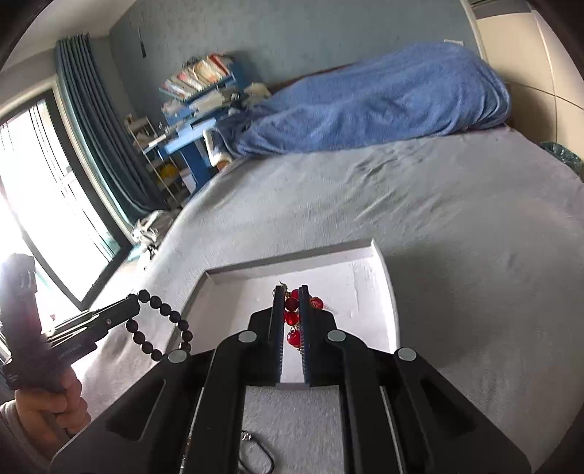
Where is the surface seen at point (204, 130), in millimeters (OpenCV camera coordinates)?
(-420, -543, 976)

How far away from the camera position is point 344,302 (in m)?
0.272

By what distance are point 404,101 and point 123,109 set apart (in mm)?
2374

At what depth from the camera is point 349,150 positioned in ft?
2.478

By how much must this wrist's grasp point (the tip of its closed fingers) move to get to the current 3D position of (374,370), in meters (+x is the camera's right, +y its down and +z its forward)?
(0.025, 0.003, -0.073)

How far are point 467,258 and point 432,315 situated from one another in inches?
4.31

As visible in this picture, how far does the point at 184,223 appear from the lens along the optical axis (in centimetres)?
65.0

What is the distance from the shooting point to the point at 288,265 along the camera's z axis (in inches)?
13.46

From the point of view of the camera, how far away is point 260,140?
3.020 ft

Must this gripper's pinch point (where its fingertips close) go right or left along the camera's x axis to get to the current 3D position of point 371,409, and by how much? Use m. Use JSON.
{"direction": "right", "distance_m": 0.020}

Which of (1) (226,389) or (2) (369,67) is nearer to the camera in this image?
(1) (226,389)

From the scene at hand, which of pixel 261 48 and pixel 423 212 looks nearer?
pixel 423 212

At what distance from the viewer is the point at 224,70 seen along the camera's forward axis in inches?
48.62

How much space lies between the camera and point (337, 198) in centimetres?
48.6

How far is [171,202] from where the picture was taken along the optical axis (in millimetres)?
2002

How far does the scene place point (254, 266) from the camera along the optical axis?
0.356m

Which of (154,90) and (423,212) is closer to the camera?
(423,212)

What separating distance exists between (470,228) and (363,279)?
0.206m

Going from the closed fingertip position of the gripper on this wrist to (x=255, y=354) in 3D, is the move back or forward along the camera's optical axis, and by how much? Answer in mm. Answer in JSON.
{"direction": "back", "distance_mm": 58}

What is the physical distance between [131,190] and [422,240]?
2095mm

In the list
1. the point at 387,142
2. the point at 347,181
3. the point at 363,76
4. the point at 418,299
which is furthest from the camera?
the point at 363,76

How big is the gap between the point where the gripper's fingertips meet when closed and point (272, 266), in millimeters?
220

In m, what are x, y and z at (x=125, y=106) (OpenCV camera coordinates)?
(-1.646, -1.335, 1.508)

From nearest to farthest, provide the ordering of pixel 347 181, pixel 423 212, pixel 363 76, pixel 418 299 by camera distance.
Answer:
pixel 418 299 < pixel 423 212 < pixel 347 181 < pixel 363 76

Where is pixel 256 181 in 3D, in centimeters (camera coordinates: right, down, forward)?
(-11.5, -20.1, 76.2)

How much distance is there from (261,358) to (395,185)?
0.480m

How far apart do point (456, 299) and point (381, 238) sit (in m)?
0.166
